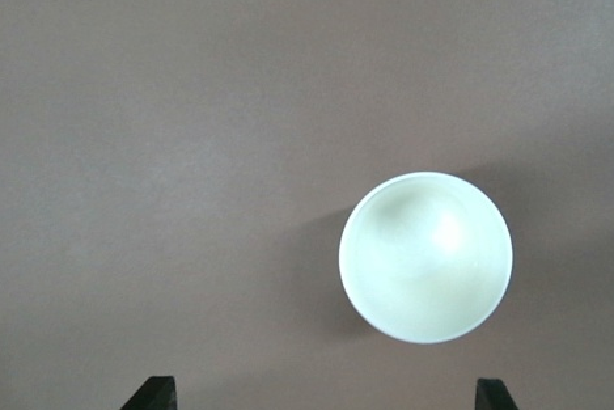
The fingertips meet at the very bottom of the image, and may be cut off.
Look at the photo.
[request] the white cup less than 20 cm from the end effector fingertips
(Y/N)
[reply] Y
